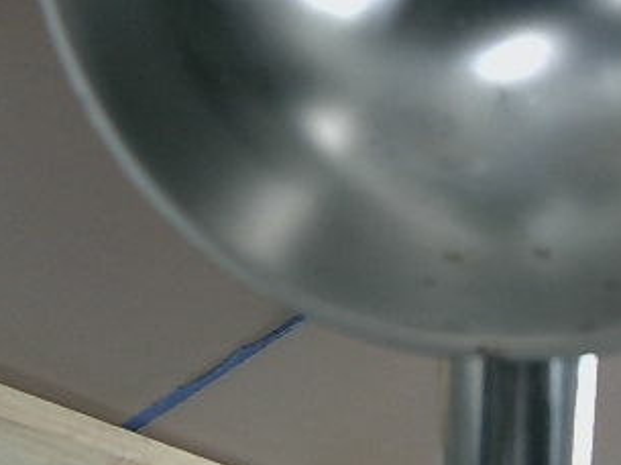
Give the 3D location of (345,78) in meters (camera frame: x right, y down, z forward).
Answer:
(0.005, -0.020, 0.123)

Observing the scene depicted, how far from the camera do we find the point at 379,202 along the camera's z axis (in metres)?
0.119

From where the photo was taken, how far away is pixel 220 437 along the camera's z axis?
1.731 feet

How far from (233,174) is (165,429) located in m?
0.408

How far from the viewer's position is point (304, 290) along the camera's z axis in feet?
0.386

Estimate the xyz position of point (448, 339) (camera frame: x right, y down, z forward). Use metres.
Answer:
(0.016, 0.013, 0.111)

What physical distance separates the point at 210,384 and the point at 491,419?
0.388 m

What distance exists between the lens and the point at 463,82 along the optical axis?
0.121 meters

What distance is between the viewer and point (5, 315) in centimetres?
42.5

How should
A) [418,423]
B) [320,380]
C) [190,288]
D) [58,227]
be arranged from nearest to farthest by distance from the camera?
[58,227]
[190,288]
[320,380]
[418,423]

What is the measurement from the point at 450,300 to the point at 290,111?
3.3 centimetres

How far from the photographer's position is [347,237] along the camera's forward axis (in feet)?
0.389

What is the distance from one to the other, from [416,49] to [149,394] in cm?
38.9

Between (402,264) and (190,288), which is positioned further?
(190,288)

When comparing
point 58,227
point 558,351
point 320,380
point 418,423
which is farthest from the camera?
point 418,423

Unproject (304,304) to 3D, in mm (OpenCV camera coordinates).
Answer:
(-1, 9, 118)

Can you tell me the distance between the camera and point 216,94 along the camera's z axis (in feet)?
0.410

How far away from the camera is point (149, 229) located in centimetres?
39.8

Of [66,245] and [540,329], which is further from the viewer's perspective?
[66,245]

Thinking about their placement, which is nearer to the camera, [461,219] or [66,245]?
[461,219]

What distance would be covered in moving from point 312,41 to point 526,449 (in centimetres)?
5.8

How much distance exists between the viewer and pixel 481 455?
11.1cm

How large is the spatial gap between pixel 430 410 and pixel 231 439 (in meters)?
0.112
